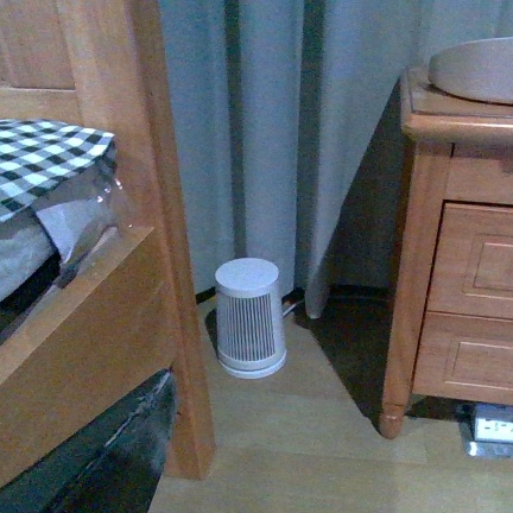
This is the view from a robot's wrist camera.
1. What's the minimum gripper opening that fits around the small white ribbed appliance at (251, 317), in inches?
My estimate is 4.7 in.
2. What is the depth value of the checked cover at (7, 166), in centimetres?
Roughly 32.3 cm from the viewpoint.
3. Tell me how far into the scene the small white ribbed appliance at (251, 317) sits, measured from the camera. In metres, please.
Close to 0.818 m.
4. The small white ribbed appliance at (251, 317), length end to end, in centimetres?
That's around 22.0 cm.
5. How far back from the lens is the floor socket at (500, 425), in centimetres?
The floor socket at (500, 425) sits about 73.5 cm away.
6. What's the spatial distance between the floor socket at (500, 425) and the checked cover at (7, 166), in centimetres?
Roughly 70.8 cm.
